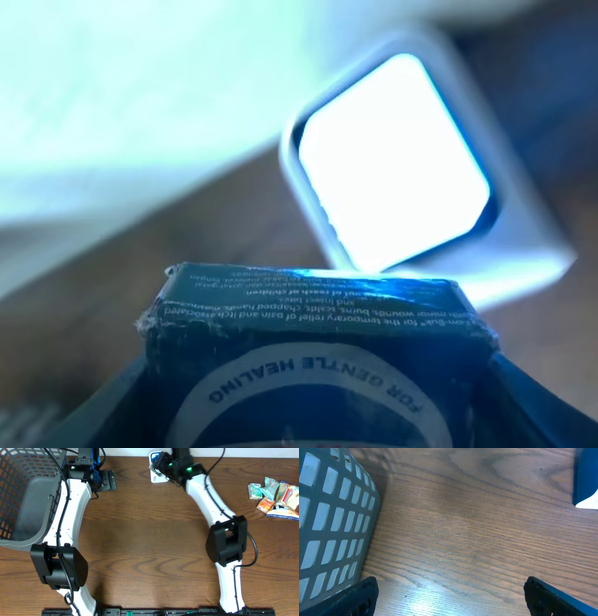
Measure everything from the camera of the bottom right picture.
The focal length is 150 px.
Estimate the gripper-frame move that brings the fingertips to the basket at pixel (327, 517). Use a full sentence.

To land the fingertips on the basket at pixel (327, 517), translate the gripper 4.8 in to the left, 0.8 in up and 2.7 in forward.

